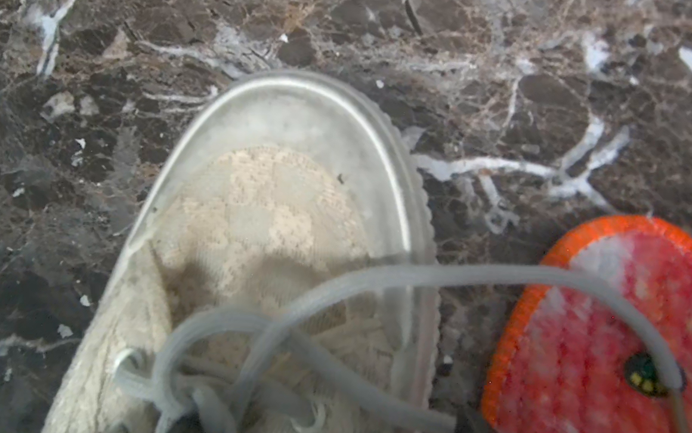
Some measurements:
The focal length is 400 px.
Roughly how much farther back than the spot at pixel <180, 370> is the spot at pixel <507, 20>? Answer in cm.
Approx. 6.8 cm.
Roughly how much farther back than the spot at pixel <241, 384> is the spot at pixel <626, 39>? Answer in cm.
Approx. 6.2 cm.
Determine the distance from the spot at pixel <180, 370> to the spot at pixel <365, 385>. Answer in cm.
Approx. 4.4 cm.
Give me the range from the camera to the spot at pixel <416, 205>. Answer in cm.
Approx. 10.8 cm.
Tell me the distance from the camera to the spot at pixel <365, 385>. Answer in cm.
Approx. 9.5 cm.
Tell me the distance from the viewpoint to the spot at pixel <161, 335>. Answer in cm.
Approx. 10.0 cm.
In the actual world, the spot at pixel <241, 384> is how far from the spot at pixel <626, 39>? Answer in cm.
Approx. 17.4 cm.
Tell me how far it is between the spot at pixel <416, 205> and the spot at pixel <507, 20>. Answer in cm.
Approx. 9.8 cm.
